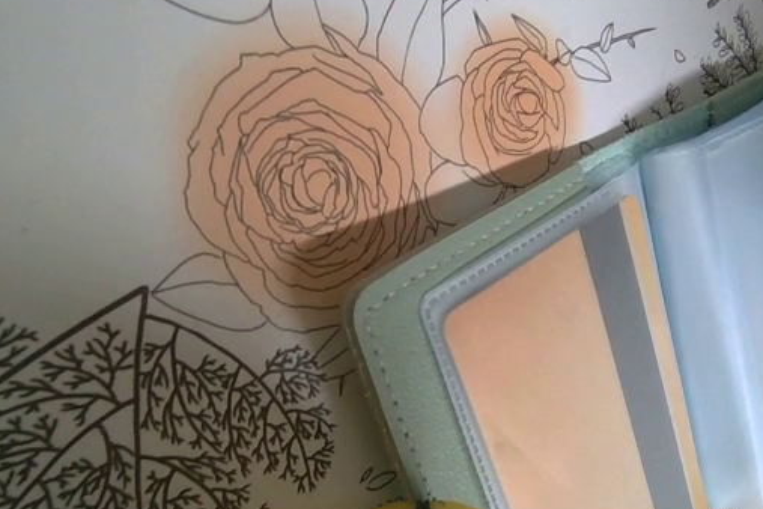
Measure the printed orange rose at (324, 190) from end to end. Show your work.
Real size ≈ 3.5 cm
Endpoints: (222, 82), (389, 259)
Size in the image = √((389 − 222)² + (259 − 82)²) = 243 px
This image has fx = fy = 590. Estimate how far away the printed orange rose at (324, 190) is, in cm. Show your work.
Distance = focal length × real size ÷ size in the image = 590 × 3.5 ÷ 243 = 8.5 cm
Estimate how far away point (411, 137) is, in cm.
9.5
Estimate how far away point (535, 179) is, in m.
0.111
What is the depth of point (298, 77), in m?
0.083
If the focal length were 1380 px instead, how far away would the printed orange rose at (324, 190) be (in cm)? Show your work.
Distance = focal length × real size ÷ size in the image = 1380 × 3.5 ÷ 243 = 19.9 cm
